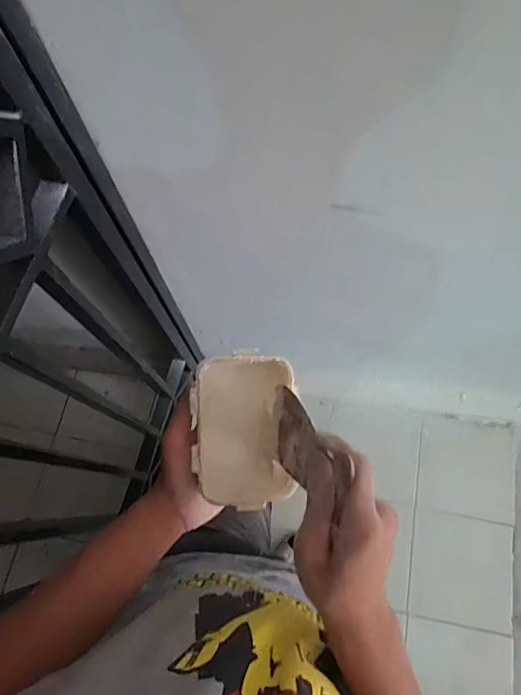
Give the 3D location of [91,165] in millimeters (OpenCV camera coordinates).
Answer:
(-223, -239, 593)

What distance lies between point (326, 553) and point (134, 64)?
2.014ft

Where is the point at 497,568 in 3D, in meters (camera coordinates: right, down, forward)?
(0.719, 0.670, 1.366)

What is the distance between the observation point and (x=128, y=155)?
0.646 meters

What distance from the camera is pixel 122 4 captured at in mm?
525

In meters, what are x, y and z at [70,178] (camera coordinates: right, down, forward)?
(-0.240, -0.213, 0.569)

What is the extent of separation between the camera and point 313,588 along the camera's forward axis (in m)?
0.327

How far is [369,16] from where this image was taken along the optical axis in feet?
2.741

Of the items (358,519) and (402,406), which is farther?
(402,406)

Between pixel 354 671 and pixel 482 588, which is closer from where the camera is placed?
pixel 354 671

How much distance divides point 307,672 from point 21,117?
21.86 inches

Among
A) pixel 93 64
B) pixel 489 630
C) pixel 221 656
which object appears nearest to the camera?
pixel 221 656

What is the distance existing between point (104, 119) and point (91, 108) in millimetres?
24

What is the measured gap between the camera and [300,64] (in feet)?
2.702

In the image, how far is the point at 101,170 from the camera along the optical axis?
615mm

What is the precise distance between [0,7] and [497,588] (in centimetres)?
167.3

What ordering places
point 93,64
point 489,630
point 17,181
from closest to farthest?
1. point 17,181
2. point 93,64
3. point 489,630

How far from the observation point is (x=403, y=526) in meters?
1.409

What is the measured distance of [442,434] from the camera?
1.532 m

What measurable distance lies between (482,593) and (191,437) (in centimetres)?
136.9

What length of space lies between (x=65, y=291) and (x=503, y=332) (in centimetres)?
134.5

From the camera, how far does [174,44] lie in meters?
0.610
